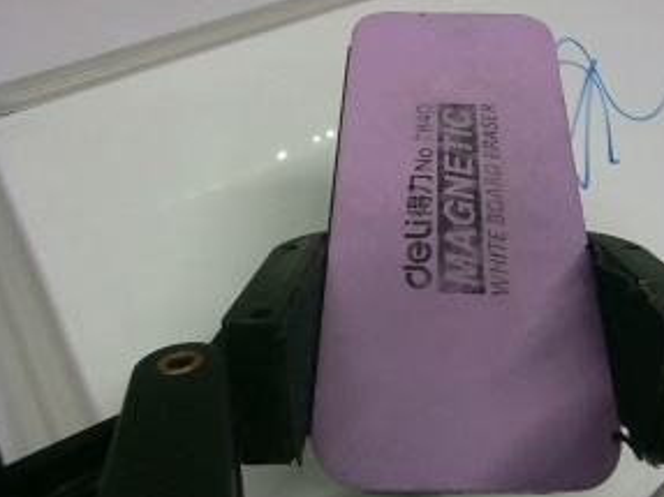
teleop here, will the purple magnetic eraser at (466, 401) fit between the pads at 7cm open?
yep
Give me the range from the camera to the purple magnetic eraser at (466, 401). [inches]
3.1in
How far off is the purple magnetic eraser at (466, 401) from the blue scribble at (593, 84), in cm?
19.9cm
